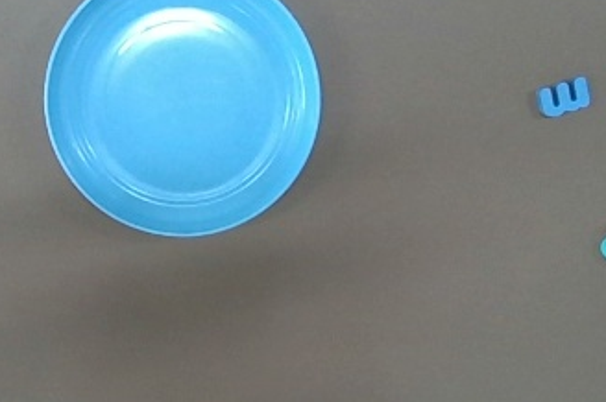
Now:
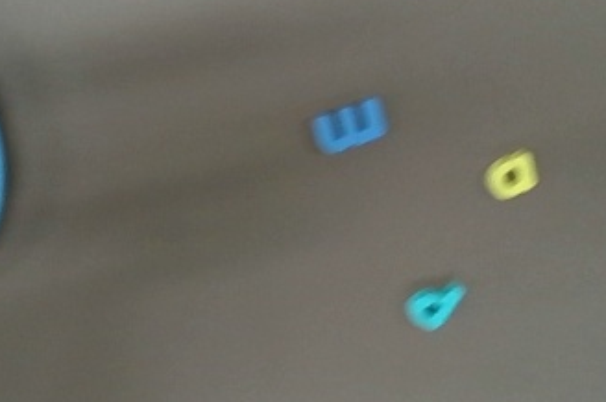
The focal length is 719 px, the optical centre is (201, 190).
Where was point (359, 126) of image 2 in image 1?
[572, 96]
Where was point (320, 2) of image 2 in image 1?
[546, 5]
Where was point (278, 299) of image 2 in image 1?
[501, 235]
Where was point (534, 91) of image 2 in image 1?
out of view
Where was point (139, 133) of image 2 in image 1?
[410, 97]
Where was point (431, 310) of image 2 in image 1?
out of view
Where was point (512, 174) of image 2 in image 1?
out of view
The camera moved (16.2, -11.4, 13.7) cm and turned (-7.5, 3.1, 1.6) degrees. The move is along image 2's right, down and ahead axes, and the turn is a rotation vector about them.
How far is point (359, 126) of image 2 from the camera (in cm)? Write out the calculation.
Match in image 1: (572, 96)
Lens distortion: small
Without the rotation = (572, 96) rotated by (7.5, -3.1, -1.6) degrees = (529, -8)
Disparity in x = 529 - 359 = 170 px
Pixels from centre = 529 - 201 = 328 px
Depth = (focal length · move right - pixels from centre · move ahead) / disparity = (719 · 16.2 - 328 · 13.7) / 170 = (11647.8 - 4493.6) / 170 = 7154.2 / 170 = 42.1 cm
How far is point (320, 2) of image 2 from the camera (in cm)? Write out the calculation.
Match in image 1: (546, 5)
Lens distortion: small
Without the rotation = (546, 5) rotated by (7.5, -3.1, -1.6) degrees = (507, -103)
Disparity in x = 507 - 320 = 187 px
Pixels from centre = 507 - 201 = 306 px
Depth = (focal length · move right - pixels from centre · move ahead) / disparity = (719 · 16.2 - 306 · 13.7) / 187 = (11647.8 - 4192.2) / 187 = 7455.6 / 187 = 39.9 cm
